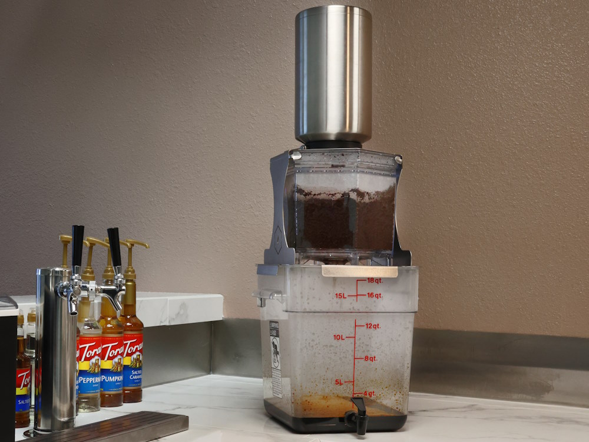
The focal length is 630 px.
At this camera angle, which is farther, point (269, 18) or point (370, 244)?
point (269, 18)

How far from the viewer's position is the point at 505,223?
138cm

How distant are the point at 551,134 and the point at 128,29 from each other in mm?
1223

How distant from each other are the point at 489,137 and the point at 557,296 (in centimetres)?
37

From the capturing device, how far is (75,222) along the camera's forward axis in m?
1.92

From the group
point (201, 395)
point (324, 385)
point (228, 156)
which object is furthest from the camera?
point (228, 156)

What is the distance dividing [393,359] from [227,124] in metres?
0.87

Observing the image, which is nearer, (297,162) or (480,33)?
(297,162)

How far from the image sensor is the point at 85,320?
3.92 feet

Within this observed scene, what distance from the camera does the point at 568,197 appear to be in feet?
4.36

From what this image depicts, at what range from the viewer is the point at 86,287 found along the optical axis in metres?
1.02

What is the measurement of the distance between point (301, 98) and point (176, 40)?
72cm

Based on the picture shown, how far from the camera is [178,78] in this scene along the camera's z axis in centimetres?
179

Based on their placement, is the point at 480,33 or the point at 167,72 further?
the point at 167,72

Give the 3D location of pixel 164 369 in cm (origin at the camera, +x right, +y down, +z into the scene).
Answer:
(-32, 36, 155)

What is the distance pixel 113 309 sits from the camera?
127cm

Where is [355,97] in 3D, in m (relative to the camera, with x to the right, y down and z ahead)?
(0.12, -0.24, 1.21)

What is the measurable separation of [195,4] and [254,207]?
0.61m

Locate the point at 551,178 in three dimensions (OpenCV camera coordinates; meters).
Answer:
(0.54, -0.09, 1.35)

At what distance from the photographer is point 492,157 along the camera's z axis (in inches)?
55.1

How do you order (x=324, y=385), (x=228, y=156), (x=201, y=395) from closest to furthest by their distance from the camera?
1. (x=324, y=385)
2. (x=201, y=395)
3. (x=228, y=156)

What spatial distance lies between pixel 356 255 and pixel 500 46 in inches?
25.0

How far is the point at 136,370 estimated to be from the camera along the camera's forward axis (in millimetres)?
1327
